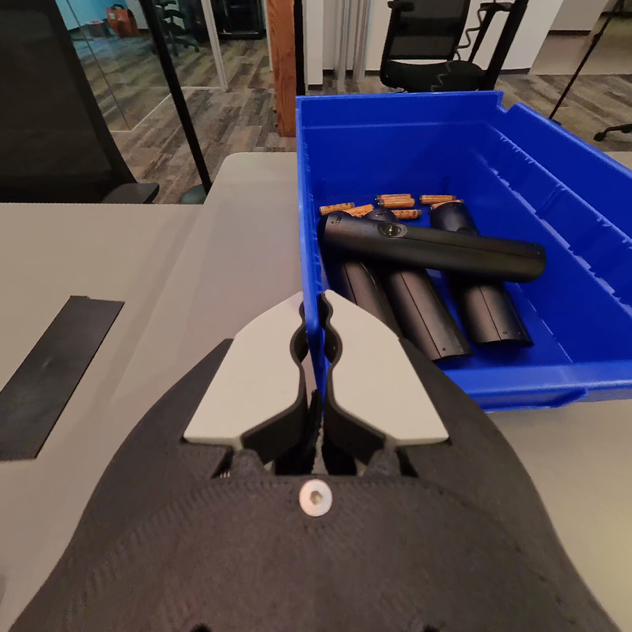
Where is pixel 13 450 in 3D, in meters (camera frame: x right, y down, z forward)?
(-0.277, 0.123, 0.243)

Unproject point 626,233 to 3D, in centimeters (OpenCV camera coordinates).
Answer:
(20.0, -5.3, 17.1)

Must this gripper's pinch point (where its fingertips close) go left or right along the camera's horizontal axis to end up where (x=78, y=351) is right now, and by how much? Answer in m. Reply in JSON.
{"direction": "left", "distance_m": 0.272}

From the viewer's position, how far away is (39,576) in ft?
0.638

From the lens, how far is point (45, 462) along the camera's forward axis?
0.780ft

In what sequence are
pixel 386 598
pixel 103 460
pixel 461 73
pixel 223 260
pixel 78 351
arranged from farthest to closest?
pixel 461 73, pixel 78 351, pixel 223 260, pixel 103 460, pixel 386 598

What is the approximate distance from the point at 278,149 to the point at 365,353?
8.226 ft

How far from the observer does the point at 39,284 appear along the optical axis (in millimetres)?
363

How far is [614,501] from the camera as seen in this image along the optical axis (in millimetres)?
151

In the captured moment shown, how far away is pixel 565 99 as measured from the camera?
9.598 ft

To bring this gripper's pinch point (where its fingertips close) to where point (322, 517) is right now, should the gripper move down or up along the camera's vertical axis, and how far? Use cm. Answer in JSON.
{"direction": "down", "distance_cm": 4.6}

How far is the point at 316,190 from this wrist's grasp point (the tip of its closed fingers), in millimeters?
238

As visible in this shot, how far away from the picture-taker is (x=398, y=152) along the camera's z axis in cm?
30.6

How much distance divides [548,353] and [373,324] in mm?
190

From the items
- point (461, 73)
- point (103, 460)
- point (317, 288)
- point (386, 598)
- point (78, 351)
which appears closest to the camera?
point (386, 598)

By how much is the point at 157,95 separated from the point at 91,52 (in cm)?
224.8

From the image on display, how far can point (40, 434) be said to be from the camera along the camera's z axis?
25.1 cm

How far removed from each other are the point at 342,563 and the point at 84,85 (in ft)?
3.096

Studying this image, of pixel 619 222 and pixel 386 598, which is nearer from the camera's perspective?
pixel 386 598

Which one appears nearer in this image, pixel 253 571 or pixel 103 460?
pixel 253 571

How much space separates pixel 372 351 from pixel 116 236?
49.9 centimetres

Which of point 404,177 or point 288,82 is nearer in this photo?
point 404,177

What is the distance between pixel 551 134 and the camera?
218mm

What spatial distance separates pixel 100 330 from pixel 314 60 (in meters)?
3.806

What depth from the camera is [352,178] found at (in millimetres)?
325

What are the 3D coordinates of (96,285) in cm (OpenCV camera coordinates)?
(-30.1, -4.2, 36.3)

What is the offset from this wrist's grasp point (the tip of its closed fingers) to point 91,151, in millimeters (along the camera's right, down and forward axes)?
(-555, -396, 511)
